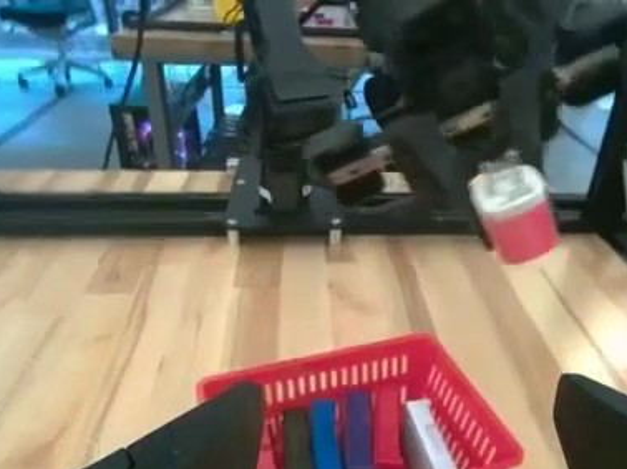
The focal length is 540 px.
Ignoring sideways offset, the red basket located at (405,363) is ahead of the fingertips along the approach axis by 8.8 in.
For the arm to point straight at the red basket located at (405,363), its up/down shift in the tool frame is 4.1 in down.
